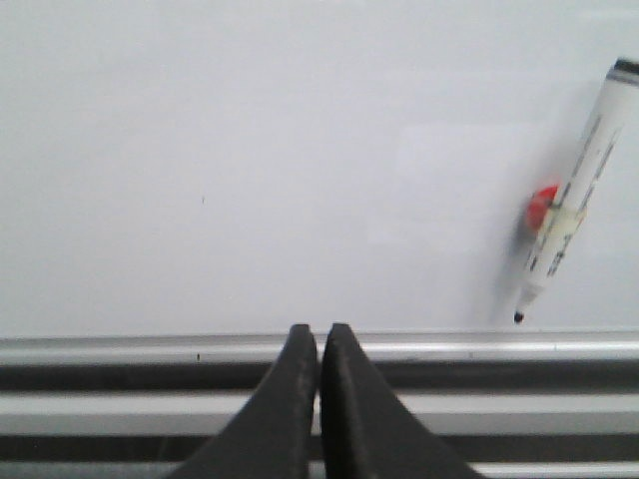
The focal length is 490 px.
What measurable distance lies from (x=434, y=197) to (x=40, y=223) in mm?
215

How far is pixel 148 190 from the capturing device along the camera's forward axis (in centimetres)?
26.4

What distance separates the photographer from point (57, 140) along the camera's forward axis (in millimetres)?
255

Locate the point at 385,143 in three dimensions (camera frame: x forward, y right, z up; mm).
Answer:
(251, 34, 39)

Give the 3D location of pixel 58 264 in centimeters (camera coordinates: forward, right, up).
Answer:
(28.2, -14.9, -2.6)

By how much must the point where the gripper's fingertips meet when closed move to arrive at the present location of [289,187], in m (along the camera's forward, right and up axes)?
(0.145, -0.016, 0.050)

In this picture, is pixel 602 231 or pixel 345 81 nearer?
pixel 345 81

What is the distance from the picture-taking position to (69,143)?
0.838ft

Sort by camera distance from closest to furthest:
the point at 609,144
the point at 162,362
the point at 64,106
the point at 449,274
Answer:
the point at 609,144 < the point at 64,106 < the point at 449,274 < the point at 162,362

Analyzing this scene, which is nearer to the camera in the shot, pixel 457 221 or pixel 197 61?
pixel 197 61

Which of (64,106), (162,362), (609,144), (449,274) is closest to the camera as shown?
(609,144)

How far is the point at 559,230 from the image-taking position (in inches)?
9.54

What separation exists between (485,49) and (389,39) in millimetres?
45

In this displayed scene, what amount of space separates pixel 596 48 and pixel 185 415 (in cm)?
31.0

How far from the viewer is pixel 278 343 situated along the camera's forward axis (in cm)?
29.7

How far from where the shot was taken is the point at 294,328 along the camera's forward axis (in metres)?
0.11

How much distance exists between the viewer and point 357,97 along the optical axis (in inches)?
9.53

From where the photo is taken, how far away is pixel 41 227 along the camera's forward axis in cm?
27.4

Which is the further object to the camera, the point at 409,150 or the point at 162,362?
the point at 162,362

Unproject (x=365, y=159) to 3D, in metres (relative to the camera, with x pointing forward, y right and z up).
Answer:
(0.254, 0.024, 0.031)

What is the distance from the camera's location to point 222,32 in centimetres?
23.3

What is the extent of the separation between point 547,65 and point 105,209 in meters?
0.24

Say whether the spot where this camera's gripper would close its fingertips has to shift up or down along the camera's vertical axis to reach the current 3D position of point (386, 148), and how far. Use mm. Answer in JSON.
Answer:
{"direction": "up", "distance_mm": 70}

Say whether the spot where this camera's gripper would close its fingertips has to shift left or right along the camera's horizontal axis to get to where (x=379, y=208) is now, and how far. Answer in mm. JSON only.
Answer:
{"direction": "right", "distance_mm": 33}

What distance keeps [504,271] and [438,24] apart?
0.14 m

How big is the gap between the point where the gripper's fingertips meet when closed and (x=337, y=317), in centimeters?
17.8
